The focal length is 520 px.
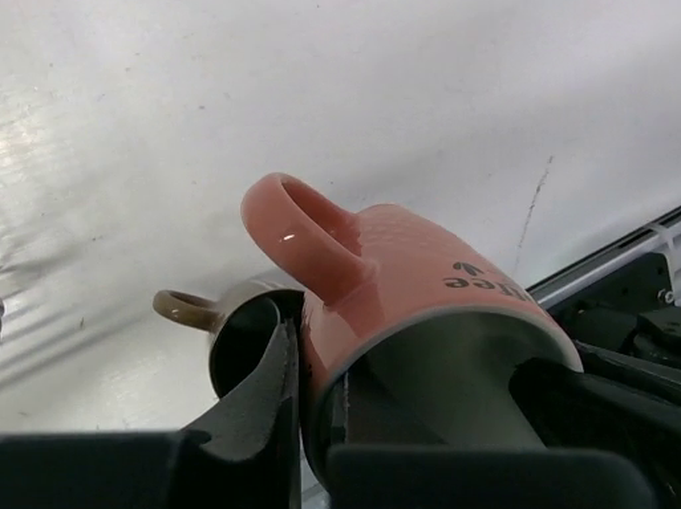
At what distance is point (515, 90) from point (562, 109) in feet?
0.142

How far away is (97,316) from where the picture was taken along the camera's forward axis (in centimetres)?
29.1

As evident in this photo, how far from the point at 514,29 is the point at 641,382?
309 mm

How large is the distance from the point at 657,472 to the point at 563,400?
0.024m

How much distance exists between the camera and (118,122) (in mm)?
284

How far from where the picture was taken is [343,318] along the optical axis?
117 mm

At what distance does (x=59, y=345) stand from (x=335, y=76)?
22.3cm

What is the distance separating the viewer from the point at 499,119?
364 millimetres

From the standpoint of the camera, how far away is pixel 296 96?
1.032 feet

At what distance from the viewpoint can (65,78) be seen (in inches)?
10.74

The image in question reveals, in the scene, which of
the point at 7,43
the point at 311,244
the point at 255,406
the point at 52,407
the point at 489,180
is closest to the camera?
the point at 255,406

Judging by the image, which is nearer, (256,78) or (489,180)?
(256,78)

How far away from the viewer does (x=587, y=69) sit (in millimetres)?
385

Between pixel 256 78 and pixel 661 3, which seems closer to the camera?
pixel 256 78

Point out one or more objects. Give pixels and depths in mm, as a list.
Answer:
- small pink cup (417, 288): 114 mm

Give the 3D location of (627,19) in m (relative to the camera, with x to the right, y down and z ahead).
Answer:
(0.216, -0.177, 0.392)

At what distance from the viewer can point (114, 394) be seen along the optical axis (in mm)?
299

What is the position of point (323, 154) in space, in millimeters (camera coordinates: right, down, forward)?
(-11, -62, 324)
